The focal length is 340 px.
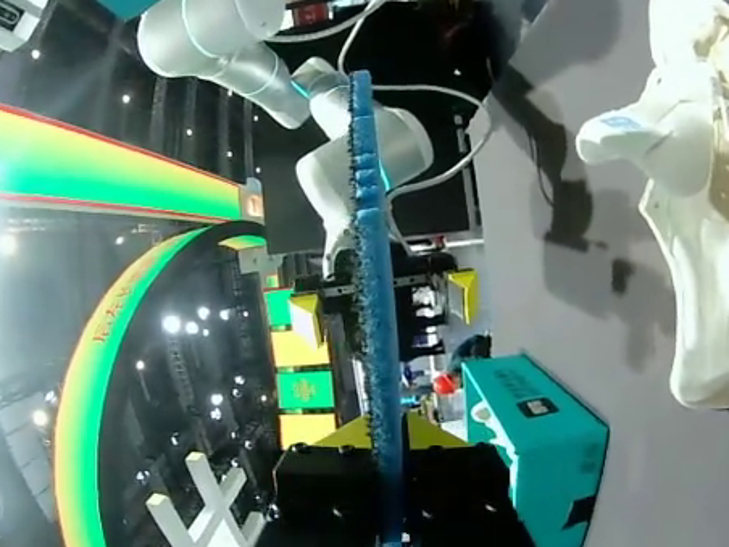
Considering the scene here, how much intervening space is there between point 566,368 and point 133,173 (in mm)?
4817

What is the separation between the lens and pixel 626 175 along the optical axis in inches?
10.85

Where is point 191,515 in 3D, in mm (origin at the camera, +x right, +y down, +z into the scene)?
(-3077, 3916, 4090)

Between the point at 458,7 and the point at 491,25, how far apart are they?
478mm

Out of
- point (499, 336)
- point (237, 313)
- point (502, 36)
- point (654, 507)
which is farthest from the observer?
point (237, 313)

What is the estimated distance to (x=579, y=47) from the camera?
0.294 m

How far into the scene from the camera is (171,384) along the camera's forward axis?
4654mm

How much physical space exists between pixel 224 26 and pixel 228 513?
6352 millimetres

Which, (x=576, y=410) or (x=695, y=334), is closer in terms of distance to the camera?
(x=695, y=334)

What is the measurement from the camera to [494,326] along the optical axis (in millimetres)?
921

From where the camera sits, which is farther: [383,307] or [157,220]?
[157,220]

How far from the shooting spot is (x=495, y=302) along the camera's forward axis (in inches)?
34.72

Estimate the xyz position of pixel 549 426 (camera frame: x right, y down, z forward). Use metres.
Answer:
(0.250, 0.212, 0.386)

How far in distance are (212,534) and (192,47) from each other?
6074mm

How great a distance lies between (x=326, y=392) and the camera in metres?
6.801

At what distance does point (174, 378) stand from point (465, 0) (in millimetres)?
6182

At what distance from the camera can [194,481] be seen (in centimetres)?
434.5

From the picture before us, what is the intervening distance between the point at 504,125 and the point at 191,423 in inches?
236.81

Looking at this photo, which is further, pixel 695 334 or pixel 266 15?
pixel 266 15

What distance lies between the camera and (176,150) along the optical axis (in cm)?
497.1

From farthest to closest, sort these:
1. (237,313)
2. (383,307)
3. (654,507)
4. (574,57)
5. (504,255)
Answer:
(237,313) → (504,255) → (574,57) → (654,507) → (383,307)

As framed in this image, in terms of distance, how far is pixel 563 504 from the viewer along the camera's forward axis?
340mm

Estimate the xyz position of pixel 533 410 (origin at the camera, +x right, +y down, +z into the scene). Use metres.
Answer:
(0.251, 0.208, 0.441)
